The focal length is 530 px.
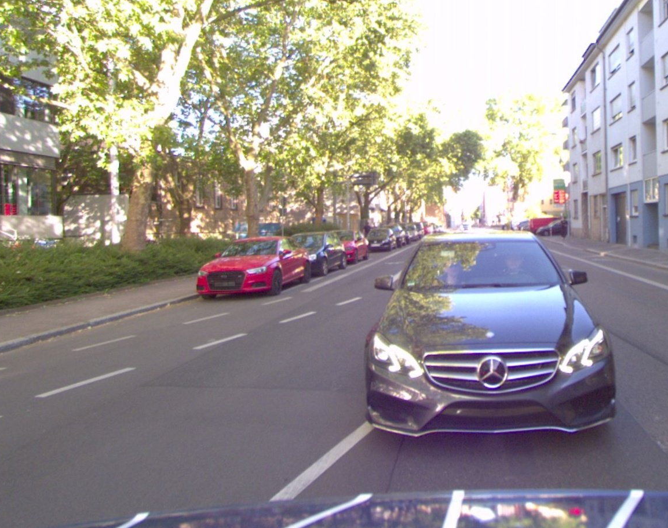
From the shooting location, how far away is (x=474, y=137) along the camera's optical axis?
45.3 meters

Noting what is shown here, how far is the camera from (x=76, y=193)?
42.0m

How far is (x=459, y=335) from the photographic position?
3.71m

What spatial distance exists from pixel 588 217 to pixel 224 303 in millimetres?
31639

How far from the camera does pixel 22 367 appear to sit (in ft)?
27.7

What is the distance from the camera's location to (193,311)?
1262 cm

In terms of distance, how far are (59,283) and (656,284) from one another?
13.8 m

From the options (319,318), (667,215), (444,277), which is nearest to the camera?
(444,277)

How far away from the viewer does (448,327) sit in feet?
12.6

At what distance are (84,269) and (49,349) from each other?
5.18 m

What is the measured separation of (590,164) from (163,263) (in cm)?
2875

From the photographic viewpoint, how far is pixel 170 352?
8.41 meters

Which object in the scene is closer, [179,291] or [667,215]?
[179,291]

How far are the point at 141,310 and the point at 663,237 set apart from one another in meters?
20.0

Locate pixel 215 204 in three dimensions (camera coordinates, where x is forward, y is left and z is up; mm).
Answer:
(54471, 10324, 5830)

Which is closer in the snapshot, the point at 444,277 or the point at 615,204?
the point at 444,277

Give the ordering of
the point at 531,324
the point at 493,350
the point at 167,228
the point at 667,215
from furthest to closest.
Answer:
the point at 167,228
the point at 667,215
the point at 531,324
the point at 493,350

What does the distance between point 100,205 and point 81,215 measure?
1.50m

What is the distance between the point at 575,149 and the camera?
38086 mm

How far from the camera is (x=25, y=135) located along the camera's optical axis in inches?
1175

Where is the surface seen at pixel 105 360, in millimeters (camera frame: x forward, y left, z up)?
(8400, 2962, -1288)

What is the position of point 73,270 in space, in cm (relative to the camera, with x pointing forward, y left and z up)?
(1436, 578, -8)

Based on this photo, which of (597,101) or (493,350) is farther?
(597,101)
